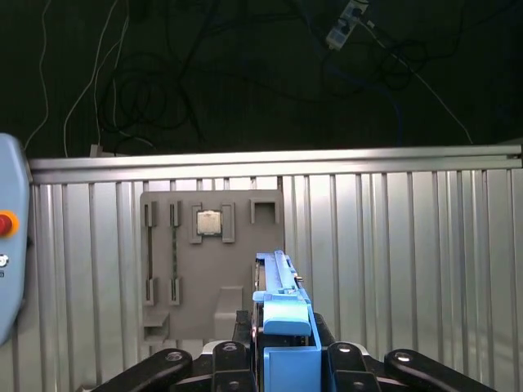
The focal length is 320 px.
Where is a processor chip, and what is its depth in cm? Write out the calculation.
Pixel: (211, 221)
Endpoints: (209, 210), (209, 235)
Size in the image = 235 − 210 = 25 px
Physical size ≈ 3.6 cm
Depth = focal length × physical size / size in the image = 320 × 3.6 / 25 = 46.1 cm
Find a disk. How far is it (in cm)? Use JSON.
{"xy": [277, 282], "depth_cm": 16.8}
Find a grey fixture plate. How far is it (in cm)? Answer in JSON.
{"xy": [181, 277], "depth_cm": 46.8}
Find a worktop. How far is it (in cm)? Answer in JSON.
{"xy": [392, 260], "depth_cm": 49.4}
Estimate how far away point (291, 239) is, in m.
0.487
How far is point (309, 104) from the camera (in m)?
1.332
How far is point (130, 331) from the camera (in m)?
0.476
